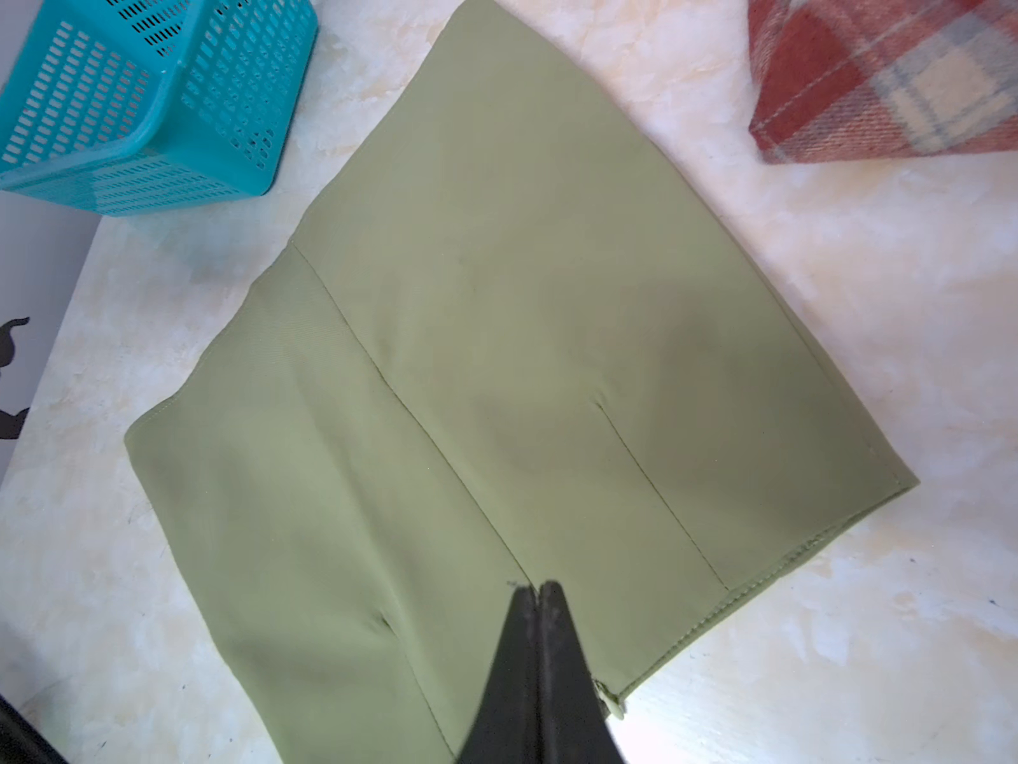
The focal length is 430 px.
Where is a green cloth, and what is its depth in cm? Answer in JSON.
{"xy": [514, 383], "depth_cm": 25.4}
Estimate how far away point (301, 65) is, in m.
0.41
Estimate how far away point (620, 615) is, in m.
0.20
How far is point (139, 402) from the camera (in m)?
0.41
